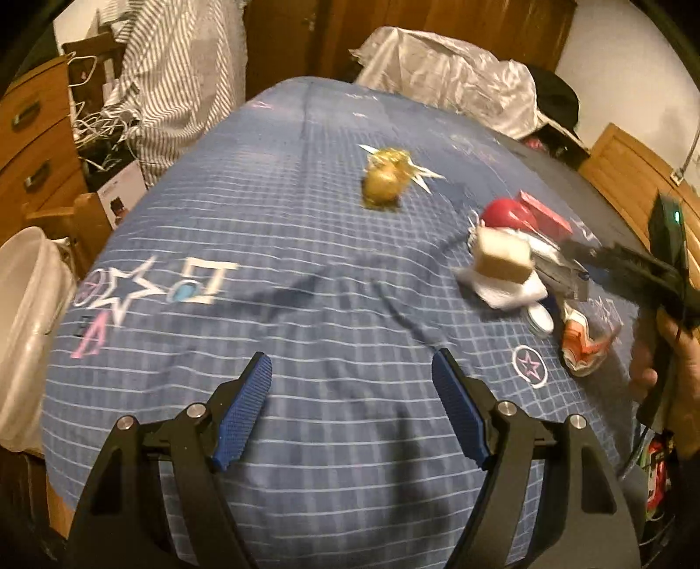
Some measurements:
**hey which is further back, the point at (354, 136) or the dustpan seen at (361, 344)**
I can't see the dustpan here.

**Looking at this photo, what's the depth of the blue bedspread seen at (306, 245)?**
Around 20.8 cm

